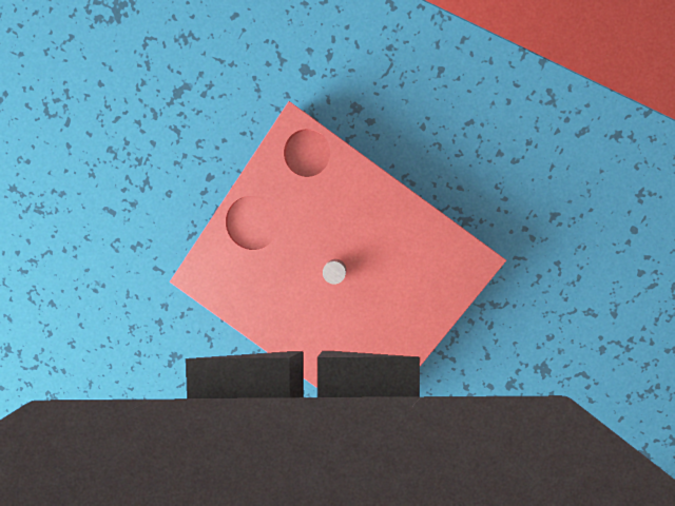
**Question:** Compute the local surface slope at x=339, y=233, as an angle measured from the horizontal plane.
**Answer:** About 0 degrees

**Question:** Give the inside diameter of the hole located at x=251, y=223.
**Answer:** About 45 mm

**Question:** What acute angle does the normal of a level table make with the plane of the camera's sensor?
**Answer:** About 80 degrees

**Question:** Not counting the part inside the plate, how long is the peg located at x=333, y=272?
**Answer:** About 13 mm

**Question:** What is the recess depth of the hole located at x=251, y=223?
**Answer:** About 5 mm

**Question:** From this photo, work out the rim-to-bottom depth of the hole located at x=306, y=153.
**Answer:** About 9 mm

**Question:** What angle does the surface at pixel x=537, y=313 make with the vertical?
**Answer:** About 90 degrees

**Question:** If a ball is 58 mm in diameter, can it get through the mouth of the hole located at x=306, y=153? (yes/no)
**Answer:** No

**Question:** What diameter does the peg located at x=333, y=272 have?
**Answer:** About 18 mm

